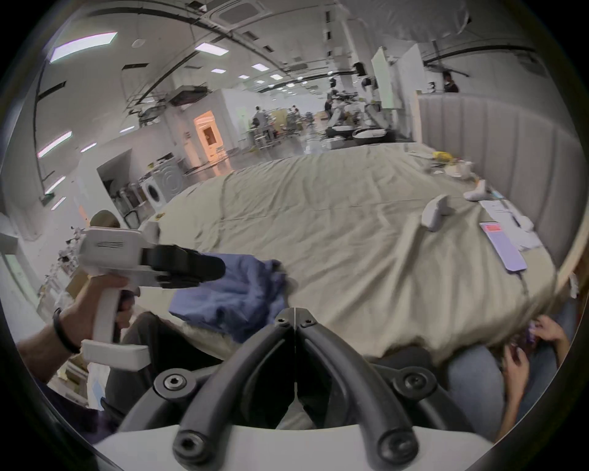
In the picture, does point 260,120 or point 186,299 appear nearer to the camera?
point 186,299

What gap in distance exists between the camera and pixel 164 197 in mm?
2231

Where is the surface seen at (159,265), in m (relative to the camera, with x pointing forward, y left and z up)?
(0.169, 0.164, -0.037)

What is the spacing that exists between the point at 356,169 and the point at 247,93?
310.58 inches

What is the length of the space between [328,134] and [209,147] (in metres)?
5.639

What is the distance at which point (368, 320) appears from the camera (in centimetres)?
22.1

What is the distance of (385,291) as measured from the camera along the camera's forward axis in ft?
0.811

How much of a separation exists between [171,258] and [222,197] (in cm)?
67.5

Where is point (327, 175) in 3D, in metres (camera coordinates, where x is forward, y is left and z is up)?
(0.682, -0.137, 0.249)

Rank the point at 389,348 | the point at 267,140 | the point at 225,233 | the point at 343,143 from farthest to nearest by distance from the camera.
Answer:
the point at 267,140 → the point at 343,143 → the point at 225,233 → the point at 389,348

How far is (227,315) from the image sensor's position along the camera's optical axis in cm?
23.6

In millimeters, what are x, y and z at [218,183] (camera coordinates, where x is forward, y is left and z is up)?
(1061, 511, 351)

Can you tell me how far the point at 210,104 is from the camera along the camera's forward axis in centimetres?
536.4

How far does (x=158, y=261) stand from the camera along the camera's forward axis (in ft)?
0.556

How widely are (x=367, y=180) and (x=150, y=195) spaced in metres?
3.318

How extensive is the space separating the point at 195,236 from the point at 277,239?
0.327 meters

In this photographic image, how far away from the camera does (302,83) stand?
16.973 ft

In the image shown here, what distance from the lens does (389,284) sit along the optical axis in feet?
0.836

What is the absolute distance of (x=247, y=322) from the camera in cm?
24.4

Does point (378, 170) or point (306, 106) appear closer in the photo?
point (378, 170)

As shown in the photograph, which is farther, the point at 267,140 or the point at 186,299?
the point at 267,140

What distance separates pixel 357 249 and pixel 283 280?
0.520ft

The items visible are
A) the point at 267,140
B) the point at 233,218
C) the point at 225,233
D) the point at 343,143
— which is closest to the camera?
the point at 225,233
